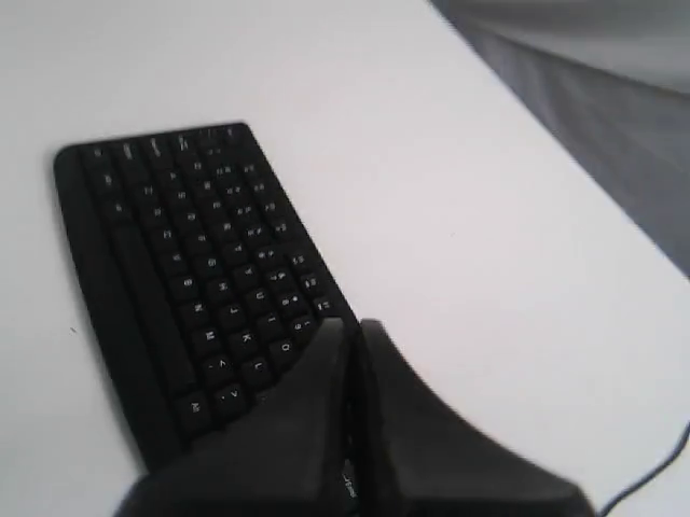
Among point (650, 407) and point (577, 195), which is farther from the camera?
point (577, 195)

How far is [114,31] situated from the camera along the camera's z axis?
1.522 ft

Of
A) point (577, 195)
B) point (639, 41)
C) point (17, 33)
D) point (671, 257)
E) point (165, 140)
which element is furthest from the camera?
point (671, 257)

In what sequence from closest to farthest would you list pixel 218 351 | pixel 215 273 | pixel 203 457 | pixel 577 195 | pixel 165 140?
pixel 203 457 → pixel 218 351 → pixel 215 273 → pixel 165 140 → pixel 577 195

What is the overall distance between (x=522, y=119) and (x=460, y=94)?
0.08 metres

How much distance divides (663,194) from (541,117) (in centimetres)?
27.6

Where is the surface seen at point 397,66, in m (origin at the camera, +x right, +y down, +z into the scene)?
(0.058, -0.184, 0.577)

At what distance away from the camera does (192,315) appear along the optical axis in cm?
31.8

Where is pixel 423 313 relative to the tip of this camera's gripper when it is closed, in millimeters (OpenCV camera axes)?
(58, 24, 278)

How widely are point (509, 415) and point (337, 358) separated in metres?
0.32

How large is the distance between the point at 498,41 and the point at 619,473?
0.94 metres

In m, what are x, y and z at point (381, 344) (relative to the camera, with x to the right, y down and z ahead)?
(0.007, 0.021, 0.102)

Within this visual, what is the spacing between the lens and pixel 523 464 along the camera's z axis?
0.06 metres

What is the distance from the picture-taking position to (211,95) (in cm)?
45.7

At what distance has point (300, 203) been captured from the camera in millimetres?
423

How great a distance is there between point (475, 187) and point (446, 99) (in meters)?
0.12

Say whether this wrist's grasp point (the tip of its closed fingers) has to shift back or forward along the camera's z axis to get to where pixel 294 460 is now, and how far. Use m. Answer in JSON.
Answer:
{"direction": "back", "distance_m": 0.059}

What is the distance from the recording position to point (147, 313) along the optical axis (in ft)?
1.02

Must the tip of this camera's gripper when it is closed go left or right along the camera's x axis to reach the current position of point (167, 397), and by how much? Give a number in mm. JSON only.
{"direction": "left", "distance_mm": 97}

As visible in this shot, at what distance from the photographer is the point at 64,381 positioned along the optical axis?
297 millimetres

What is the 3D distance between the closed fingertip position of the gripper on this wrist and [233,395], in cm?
19.6

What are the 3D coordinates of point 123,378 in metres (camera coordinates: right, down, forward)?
(-0.121, 0.078, 0.293)

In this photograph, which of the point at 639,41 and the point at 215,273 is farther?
the point at 639,41

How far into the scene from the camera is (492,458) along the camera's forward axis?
0.06 m

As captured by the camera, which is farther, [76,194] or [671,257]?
[671,257]

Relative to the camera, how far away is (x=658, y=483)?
1.223 feet
